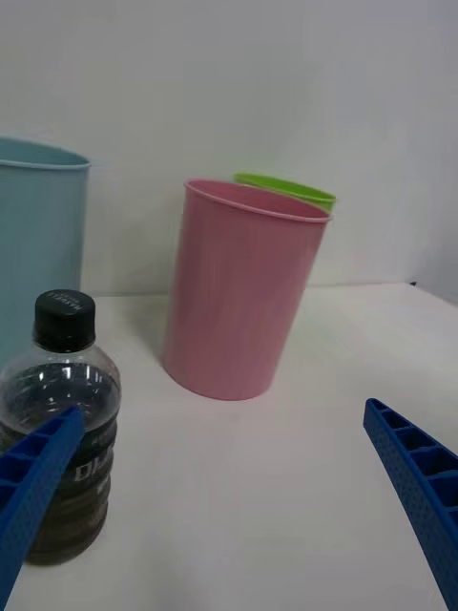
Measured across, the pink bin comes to 5.7 in.
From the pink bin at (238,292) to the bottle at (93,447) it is 8.1 in.
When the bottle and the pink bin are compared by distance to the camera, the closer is the bottle.
